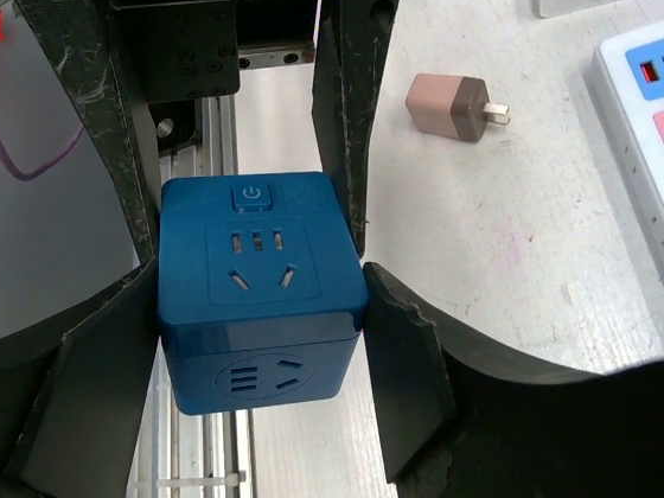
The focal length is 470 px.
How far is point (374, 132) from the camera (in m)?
0.351
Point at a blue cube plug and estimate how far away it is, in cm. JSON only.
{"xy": [265, 295], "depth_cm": 12.7}
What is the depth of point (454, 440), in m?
0.071
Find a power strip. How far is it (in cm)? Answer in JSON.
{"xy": [629, 62], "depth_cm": 25.3}
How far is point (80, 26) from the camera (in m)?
0.117
